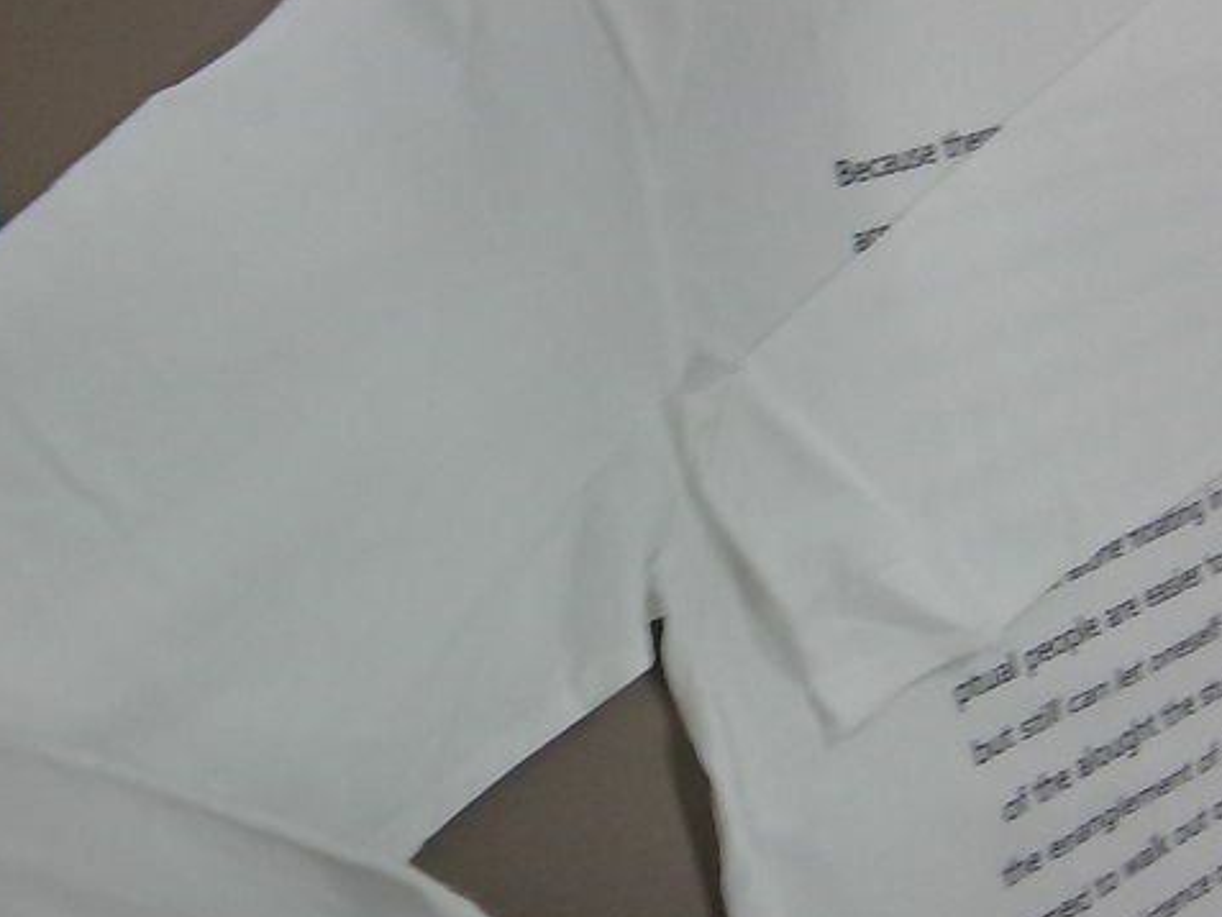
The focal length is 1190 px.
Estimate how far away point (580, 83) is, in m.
0.362
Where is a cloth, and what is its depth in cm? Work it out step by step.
Pixel: (301, 464)
Opposite edges: (177, 88), (741, 717)
Size in the image = √((741 - 177)² + (717 - 88)²) = 845 px
True size ≈ 24.7 cm
Depth = focal length · true size / size in the image = 1190 · 24.7 / 845 = 34.8 cm
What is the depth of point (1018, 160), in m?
0.433
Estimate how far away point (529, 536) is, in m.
0.346
